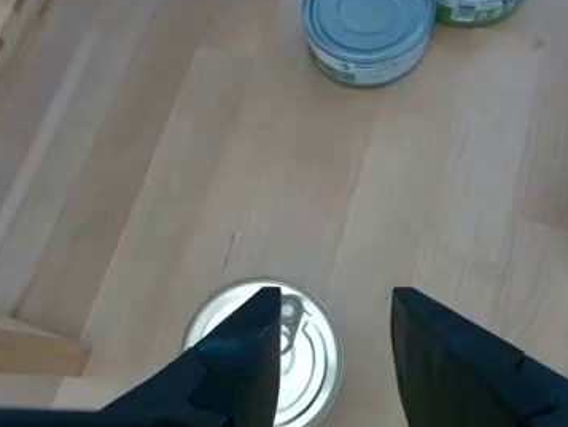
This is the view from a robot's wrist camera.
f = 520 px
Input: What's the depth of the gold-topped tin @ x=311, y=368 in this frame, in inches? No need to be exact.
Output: Estimated at 10 inches.
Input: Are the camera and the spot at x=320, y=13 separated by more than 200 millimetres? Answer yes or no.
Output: Yes.
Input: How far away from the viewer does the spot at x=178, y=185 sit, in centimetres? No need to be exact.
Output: Roughly 34 centimetres.
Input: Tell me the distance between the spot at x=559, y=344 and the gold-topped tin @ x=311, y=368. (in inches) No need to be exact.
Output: About 6 inches.
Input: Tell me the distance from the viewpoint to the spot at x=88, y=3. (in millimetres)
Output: Approximately 402 millimetres.
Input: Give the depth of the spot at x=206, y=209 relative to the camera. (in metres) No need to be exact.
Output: Around 0.34 metres.
